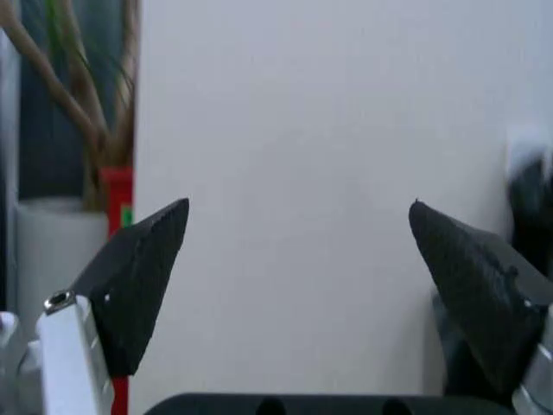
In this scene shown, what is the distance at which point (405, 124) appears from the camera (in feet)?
1.345

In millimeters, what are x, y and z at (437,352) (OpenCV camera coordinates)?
(242, 159, 413)

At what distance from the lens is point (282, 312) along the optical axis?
0.443 m

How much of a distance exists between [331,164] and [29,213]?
29.61 inches

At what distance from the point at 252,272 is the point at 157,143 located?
9.01 inches

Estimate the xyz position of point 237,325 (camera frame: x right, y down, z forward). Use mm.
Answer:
(-62, 141, 455)

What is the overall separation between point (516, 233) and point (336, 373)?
0.292 metres

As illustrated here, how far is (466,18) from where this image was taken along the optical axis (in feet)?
1.288

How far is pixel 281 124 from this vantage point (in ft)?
1.436

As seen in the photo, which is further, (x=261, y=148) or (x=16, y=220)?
(x=16, y=220)

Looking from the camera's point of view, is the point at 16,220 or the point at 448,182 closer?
the point at 448,182

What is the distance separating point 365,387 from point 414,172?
255mm

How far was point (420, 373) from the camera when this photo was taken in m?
0.416

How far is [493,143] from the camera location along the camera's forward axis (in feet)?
1.288

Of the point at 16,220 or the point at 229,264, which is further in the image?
the point at 16,220

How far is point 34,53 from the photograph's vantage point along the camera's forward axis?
779 mm

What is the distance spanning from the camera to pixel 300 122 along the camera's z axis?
1.421ft

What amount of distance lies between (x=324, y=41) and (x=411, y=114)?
15.3cm

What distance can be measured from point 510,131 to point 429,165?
111 millimetres

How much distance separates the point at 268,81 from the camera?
0.439m

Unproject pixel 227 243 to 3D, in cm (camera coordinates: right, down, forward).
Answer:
(-7.7, 4.1, 45.5)
